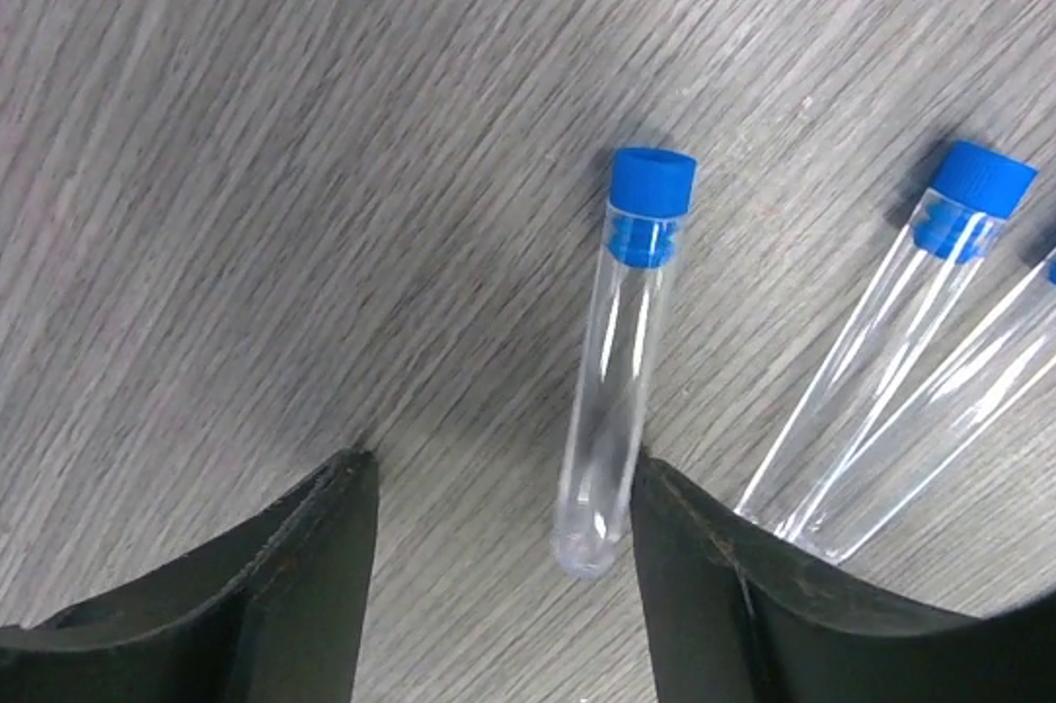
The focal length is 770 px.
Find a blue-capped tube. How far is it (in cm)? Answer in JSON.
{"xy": [649, 187], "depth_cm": 11.6}
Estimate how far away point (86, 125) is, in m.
0.121
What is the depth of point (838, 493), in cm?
15.6
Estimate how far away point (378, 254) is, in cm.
13.2
